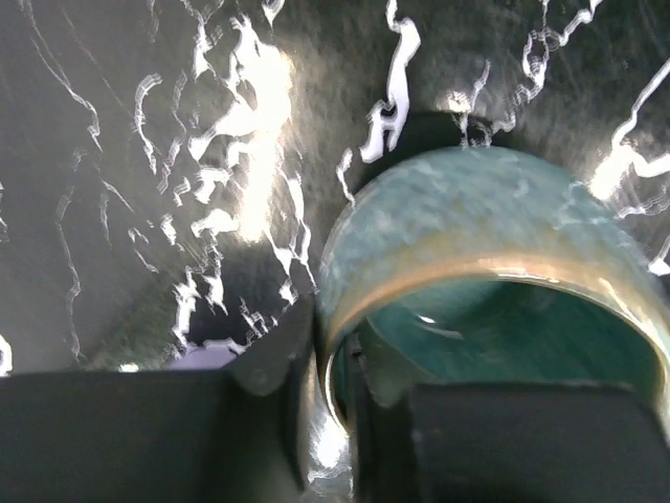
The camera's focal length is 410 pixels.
Prompt: From the camera's point of view, is the spot at pixel <578, 445> or the spot at pixel <602, 92> farther away? Format: JSON
Response: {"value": "spot at pixel <602, 92>"}

Prompt: What's the 3D distance the spot at pixel <200, 129> to the spot at pixel <12, 268> in cm? Format: JSON
Response: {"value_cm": 13.5}

Prompt: need distance the spot at pixel <28, 189> to the spot at pixel <602, 92>
Give it in cm. Format: JSON
Response: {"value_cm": 24.9}

Prompt: How far away does the spot at pixel <152, 231> sit from the point where this was shot in cm? Format: JSON
Response: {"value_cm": 19.5}

Prompt: the depth at the spot at pixel <371, 50> in cm? Format: JSON
Response: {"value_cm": 15.2}

